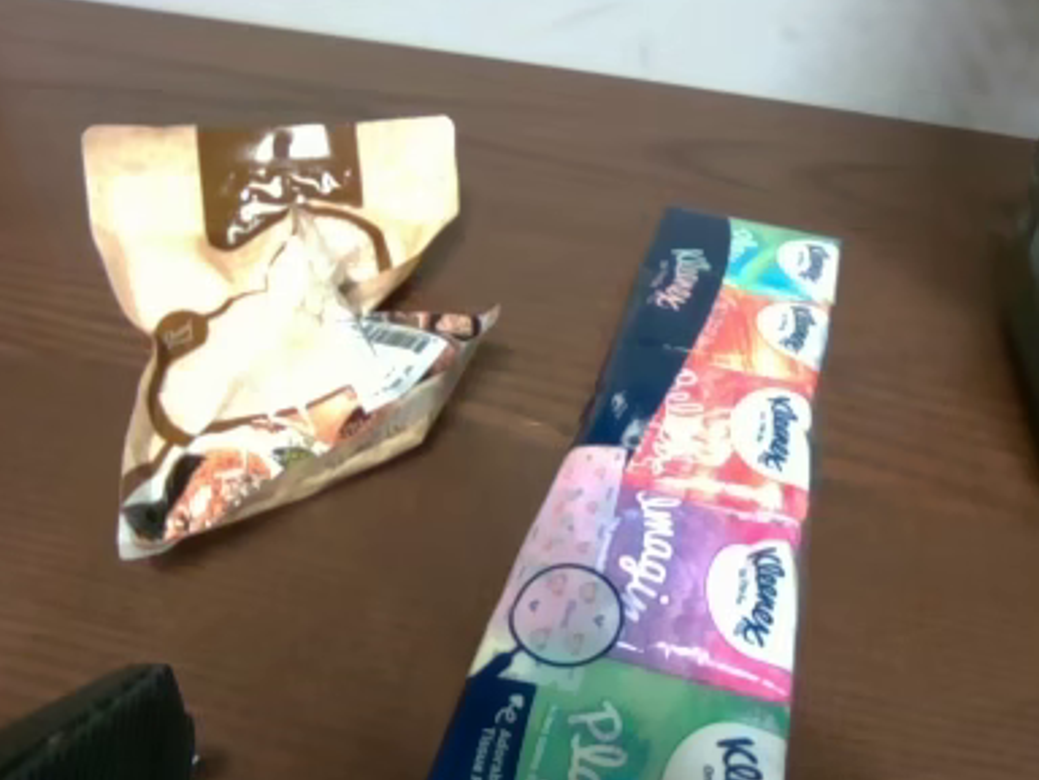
To grasp the red packet near <723, 453>, what opening width is needed? I need it in m. Answer: 0.045
the red packet near <723, 453> vs the brown snack pouch near <266, 226>, which is further away Answer: brown snack pouch
